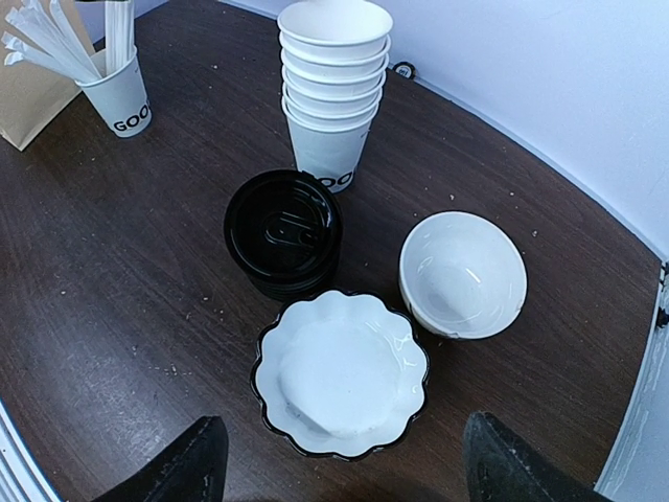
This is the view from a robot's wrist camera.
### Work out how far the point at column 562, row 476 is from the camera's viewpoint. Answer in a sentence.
The z-distance from the camera to the point at column 562, row 476 is 5 centimeters.

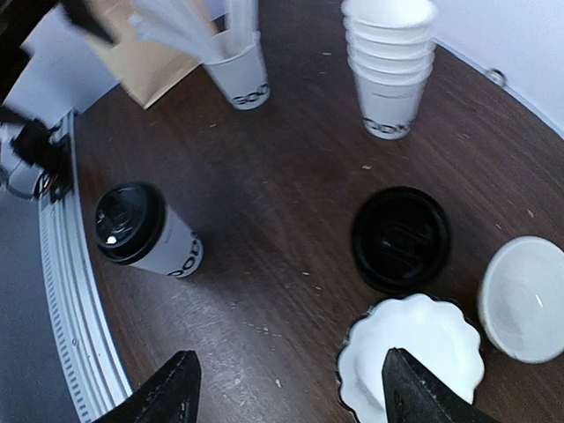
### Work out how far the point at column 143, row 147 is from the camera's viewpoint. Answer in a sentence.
The z-distance from the camera to the point at column 143, row 147 is 48 centimeters.

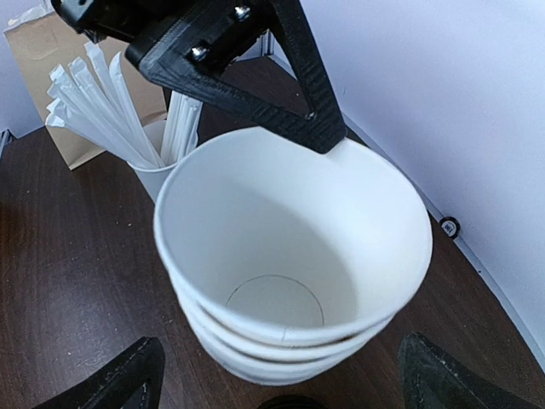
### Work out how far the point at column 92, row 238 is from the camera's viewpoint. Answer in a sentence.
The z-distance from the camera to the point at column 92, row 238 is 35 centimeters.

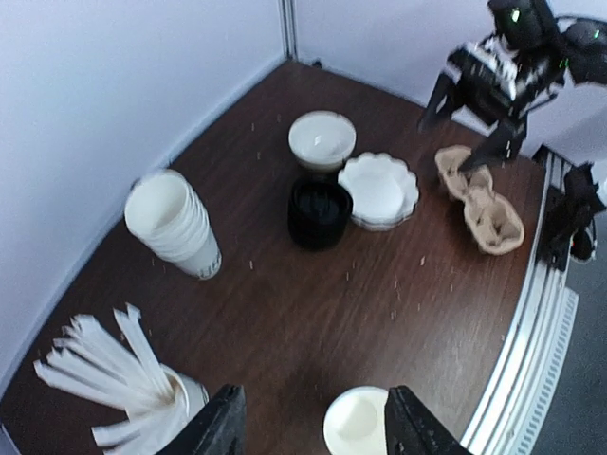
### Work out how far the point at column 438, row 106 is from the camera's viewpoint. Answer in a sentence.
The z-distance from the camera to the point at column 438, row 106 is 35 centimeters.

